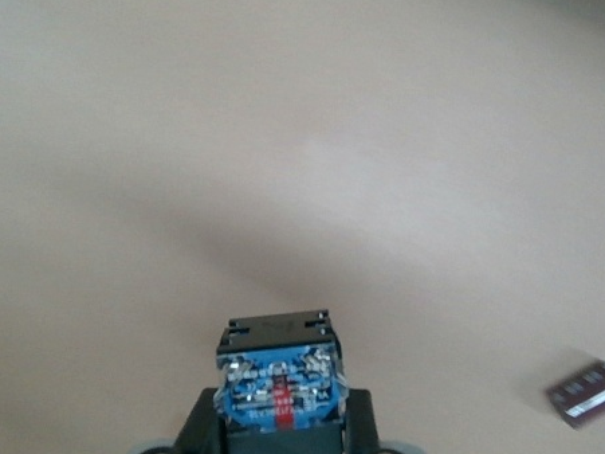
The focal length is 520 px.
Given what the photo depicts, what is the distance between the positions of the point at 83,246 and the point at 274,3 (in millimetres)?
247

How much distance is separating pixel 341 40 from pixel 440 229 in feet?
0.545

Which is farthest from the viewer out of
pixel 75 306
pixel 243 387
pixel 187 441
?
pixel 75 306

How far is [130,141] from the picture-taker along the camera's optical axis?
420mm

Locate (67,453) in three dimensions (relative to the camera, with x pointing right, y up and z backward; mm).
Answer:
(-193, -187, -431)

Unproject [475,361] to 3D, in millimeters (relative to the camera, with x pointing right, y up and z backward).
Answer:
(136, -106, -403)

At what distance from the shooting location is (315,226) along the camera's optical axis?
410 millimetres

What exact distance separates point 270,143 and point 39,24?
0.690 ft

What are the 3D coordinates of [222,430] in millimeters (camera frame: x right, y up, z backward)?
(-22, -57, -145)

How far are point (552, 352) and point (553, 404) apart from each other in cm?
4.2

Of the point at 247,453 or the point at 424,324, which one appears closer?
the point at 247,453

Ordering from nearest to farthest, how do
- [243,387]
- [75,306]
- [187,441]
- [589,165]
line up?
[187,441] → [243,387] → [589,165] → [75,306]

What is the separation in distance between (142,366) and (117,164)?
16.4 centimetres

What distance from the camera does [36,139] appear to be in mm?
426

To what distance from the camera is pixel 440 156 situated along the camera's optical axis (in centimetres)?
40.1

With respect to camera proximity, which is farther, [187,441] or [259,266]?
[259,266]

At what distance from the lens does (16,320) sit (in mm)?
432

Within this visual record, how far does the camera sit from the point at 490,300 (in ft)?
1.314

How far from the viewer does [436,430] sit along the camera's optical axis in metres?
0.406

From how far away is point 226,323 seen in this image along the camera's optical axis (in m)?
0.418

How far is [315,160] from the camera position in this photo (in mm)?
409

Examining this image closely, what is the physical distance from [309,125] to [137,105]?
13.9 centimetres

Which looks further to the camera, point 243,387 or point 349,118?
point 349,118
